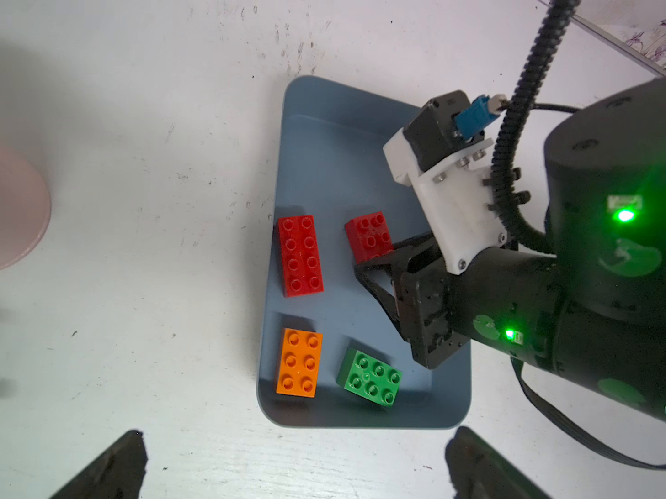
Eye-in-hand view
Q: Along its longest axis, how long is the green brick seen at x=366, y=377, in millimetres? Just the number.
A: 53
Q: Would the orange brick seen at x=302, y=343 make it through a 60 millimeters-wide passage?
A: Yes.
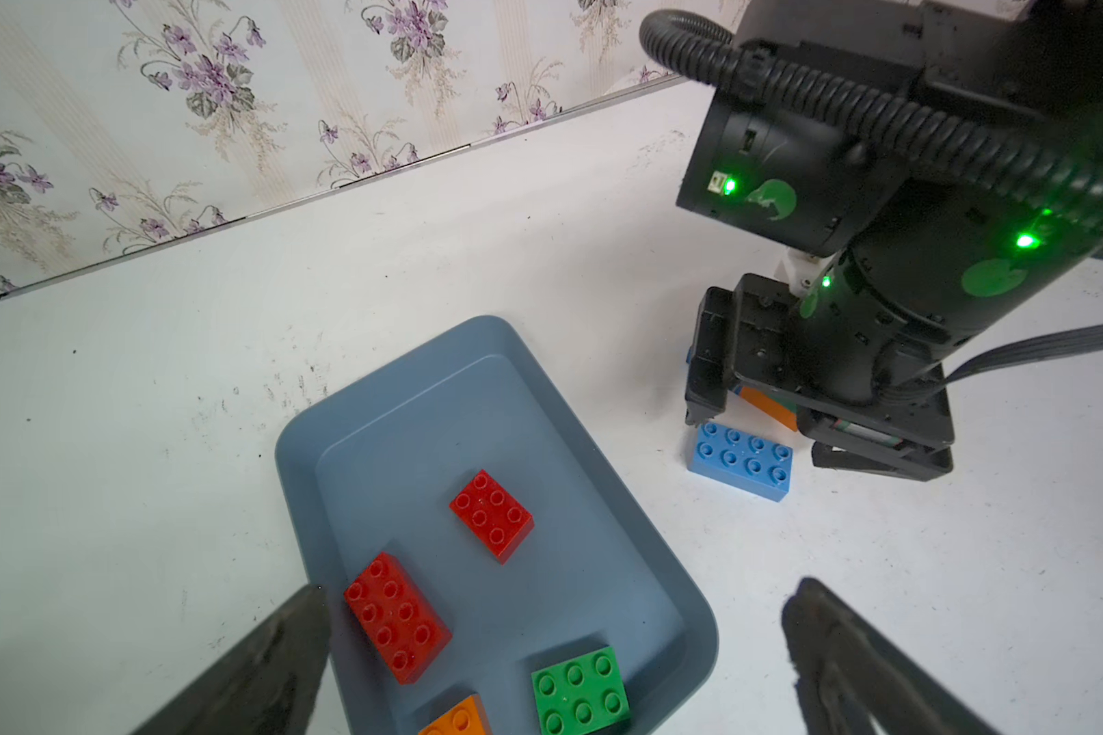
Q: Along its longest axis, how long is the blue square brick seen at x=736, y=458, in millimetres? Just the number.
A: 64
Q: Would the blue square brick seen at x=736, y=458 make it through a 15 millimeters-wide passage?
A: No.
